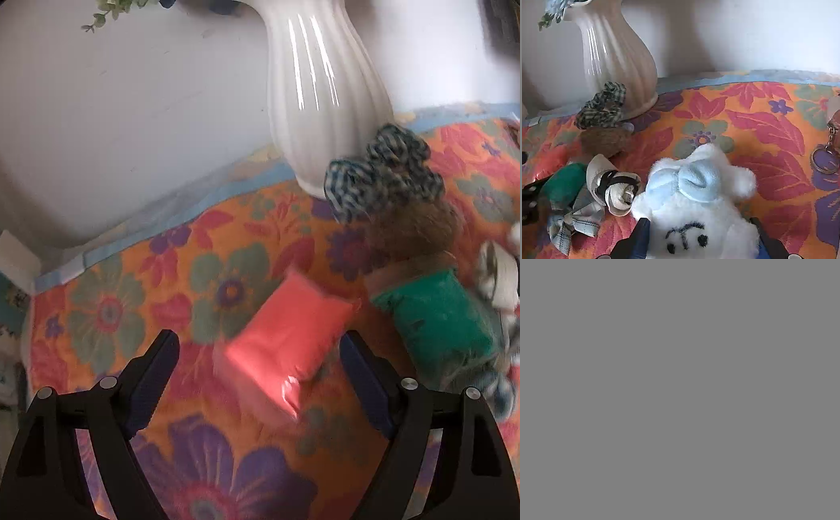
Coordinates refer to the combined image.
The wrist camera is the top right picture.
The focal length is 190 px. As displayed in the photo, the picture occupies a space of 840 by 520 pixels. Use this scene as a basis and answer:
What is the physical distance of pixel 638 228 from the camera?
9.0cm

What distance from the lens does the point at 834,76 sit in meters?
0.248

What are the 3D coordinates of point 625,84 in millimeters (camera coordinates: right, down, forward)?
(-61, -52, 203)

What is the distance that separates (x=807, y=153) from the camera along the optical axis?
0.138 meters

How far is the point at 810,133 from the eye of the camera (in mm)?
154

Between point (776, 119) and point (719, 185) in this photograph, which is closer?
point (719, 185)

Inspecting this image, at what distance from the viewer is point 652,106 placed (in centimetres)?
24.9

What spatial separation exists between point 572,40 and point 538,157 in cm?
22.4

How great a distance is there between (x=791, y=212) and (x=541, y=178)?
9.48 inches

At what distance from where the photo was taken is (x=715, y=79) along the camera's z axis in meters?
0.270

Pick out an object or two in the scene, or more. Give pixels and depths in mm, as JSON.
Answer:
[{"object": "white plush", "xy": [698, 222], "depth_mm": 86}]

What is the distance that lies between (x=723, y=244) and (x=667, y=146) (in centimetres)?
11.9

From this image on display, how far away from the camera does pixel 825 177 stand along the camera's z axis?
0.379ft

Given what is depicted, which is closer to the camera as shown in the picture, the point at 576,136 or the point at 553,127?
the point at 576,136

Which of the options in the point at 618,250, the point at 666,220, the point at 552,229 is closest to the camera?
the point at 618,250

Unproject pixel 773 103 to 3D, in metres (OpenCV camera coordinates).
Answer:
(0.105, -0.035, 0.200)

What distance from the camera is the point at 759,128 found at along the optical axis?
6.88 inches

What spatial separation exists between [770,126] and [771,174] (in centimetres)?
5.8
